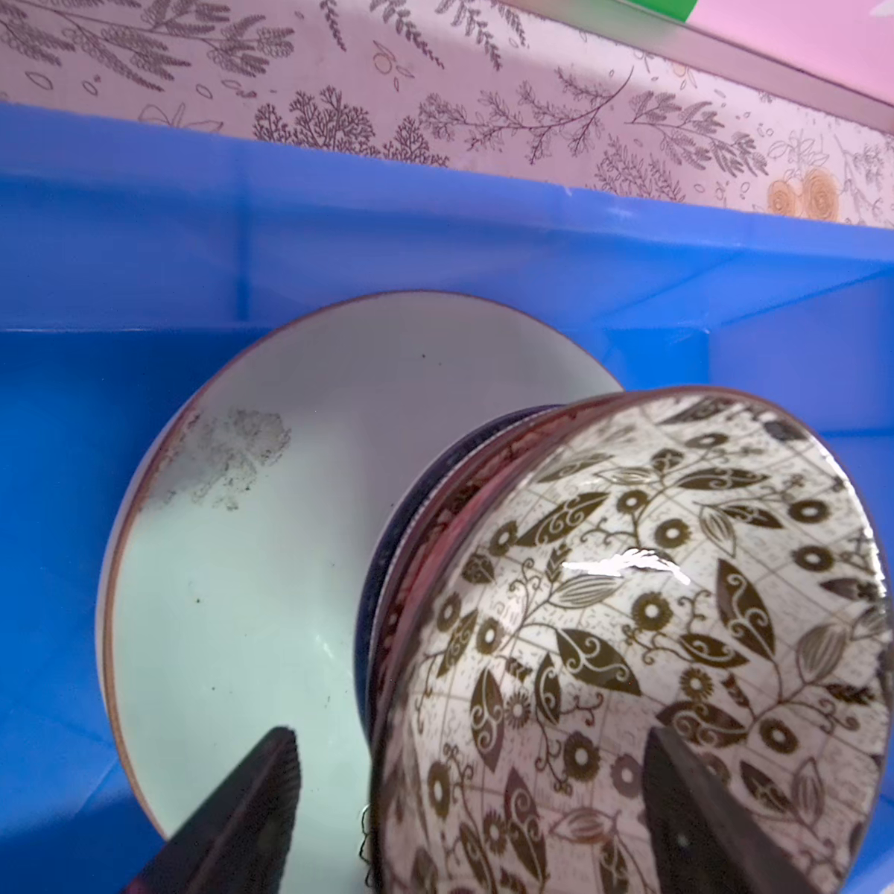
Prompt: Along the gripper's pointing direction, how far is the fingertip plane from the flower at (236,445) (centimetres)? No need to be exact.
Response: 8 centimetres

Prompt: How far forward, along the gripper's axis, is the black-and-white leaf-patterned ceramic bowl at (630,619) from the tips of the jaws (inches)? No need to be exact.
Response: 2 inches

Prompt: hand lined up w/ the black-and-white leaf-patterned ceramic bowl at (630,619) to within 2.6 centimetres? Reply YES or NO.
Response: NO

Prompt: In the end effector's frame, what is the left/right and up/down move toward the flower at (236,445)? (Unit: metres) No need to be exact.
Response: 0.07 metres to the left and 0.03 metres up

